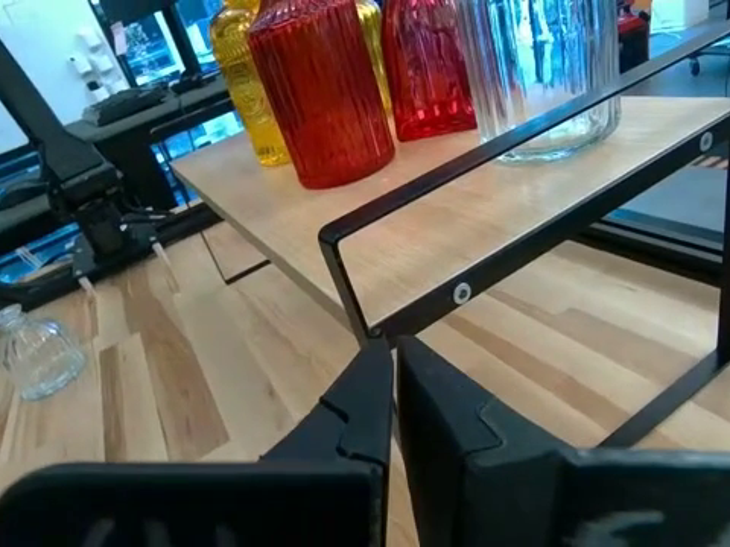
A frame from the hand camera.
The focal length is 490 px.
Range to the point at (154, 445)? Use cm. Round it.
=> 35 cm
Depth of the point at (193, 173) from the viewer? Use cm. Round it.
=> 40 cm
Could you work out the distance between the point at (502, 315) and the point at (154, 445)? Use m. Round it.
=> 0.28 m
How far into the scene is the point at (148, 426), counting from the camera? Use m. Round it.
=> 0.38 m
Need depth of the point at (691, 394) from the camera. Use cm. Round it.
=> 27 cm
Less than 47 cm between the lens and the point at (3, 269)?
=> Nope
